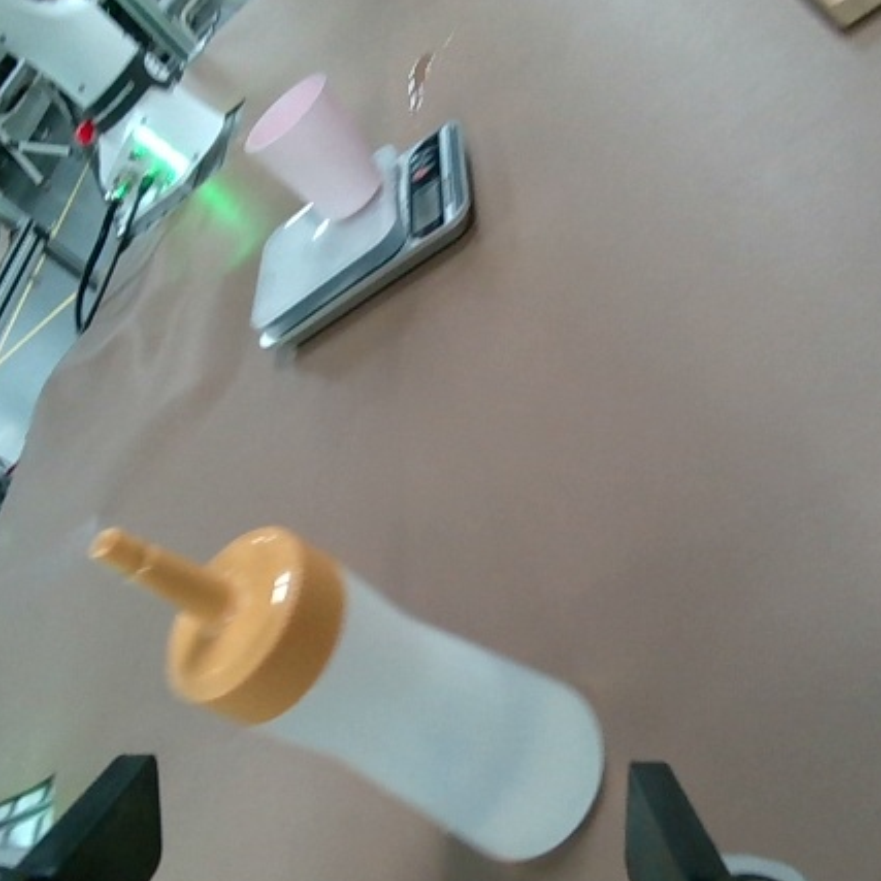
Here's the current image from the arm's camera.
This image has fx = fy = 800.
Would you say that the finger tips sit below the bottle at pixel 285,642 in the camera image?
Yes.
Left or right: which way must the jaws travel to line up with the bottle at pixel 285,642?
Left.
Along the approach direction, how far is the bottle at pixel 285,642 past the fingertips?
Around 4.2 cm.
